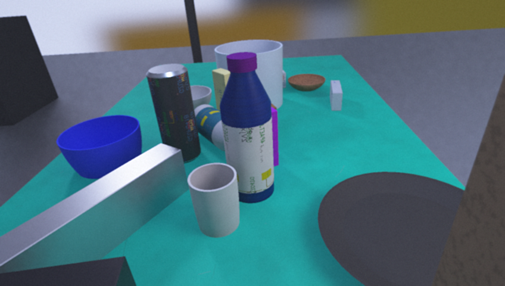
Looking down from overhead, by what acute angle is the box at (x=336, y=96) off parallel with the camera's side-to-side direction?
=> roughly 80 deg
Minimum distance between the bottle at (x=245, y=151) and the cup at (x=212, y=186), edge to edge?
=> roughly 1.5 centimetres
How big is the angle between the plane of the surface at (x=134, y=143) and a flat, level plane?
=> roughly 83 deg
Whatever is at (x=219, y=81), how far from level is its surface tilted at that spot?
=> roughly 90 deg
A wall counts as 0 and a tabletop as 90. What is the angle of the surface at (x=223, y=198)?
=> roughly 1 deg
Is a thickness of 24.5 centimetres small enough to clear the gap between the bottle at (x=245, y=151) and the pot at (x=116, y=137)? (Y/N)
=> N
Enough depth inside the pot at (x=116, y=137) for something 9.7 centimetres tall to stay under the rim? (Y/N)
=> N
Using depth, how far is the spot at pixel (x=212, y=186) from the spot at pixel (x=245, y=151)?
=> roughly 5.5 centimetres
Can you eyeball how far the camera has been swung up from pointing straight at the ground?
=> roughly 61 deg
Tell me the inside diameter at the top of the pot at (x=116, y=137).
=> roughly 10.7 centimetres
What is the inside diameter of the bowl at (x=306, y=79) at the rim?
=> roughly 8.0 centimetres
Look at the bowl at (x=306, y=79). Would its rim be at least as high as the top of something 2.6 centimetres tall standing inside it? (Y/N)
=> N
